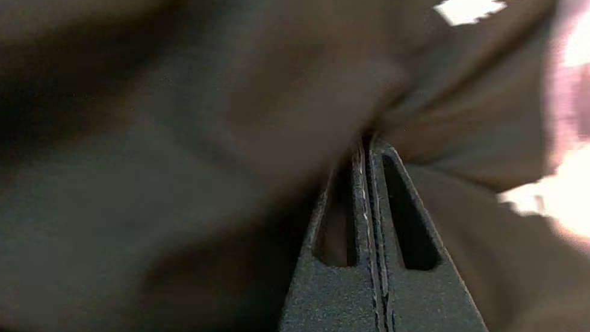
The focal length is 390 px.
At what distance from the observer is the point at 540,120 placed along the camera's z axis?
0.155 m

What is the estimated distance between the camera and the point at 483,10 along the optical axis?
0.144 m

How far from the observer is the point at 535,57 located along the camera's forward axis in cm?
15.2

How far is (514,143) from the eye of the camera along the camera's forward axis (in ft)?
0.498

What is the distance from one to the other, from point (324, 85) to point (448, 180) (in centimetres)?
6.4

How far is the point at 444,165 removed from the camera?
14.8 centimetres

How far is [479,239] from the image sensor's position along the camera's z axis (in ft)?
0.492

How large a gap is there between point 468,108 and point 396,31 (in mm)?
41

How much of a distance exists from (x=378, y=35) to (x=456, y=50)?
0.032 m

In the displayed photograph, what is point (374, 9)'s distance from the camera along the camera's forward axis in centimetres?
13.4

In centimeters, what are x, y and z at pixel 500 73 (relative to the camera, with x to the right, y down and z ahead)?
(8.2, -3.7, 14.8)

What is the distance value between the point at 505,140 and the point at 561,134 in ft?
0.102

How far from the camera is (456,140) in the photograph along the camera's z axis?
0.147m

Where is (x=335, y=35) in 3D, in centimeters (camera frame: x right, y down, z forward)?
(1.4, -4.3, 12.9)

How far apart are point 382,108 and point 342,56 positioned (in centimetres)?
2.3

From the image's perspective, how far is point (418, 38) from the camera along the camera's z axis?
0.467ft

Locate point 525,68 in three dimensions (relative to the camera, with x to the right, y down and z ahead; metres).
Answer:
(0.094, -0.040, 0.151)
